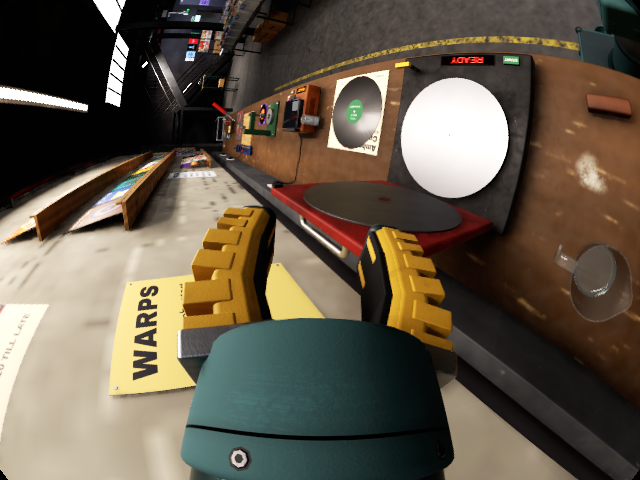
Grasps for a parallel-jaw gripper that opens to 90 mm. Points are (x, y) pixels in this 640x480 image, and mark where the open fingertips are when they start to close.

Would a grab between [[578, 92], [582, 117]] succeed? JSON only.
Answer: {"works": false, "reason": "misses"}

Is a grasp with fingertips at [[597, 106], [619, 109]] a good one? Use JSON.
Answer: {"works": false, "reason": "too_narrow"}

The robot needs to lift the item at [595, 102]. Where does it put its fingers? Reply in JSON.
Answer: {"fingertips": [[604, 91], [610, 125]]}

